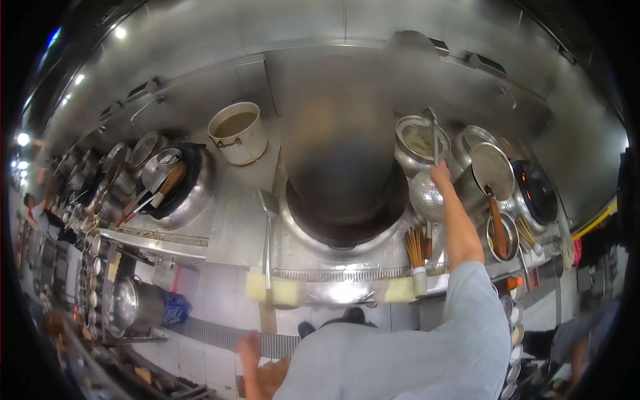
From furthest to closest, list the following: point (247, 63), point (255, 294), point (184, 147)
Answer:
point (184, 147) > point (247, 63) > point (255, 294)

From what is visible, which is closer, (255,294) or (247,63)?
(255,294)

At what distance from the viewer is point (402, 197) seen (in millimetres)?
688

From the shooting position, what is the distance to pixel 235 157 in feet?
3.201

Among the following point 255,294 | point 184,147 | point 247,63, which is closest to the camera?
point 255,294

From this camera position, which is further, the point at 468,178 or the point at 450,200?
the point at 468,178

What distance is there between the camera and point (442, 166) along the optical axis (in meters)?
0.595

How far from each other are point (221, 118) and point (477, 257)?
4.028ft

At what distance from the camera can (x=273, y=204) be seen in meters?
0.919

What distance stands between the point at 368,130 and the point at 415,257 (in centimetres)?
66.7

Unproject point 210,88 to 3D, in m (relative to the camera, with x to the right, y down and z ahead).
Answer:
(-0.680, -0.675, 0.967)

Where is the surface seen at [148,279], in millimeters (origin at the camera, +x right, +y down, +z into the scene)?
(-1798, 814, 1403)

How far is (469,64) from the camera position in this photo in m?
0.825

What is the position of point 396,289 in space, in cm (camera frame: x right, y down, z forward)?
(29.0, 35.1, 71.2)

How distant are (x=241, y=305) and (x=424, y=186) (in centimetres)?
160.9

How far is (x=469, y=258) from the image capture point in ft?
1.184

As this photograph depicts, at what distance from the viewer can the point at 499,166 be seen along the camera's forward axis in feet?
2.522

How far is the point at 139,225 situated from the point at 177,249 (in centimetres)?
58.7

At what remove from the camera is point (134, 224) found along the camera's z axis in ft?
3.339

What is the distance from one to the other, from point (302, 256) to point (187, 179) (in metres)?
0.755

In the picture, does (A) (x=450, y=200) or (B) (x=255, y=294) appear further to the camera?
(B) (x=255, y=294)

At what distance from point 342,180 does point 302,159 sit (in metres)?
0.238

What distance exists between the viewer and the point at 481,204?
924 millimetres
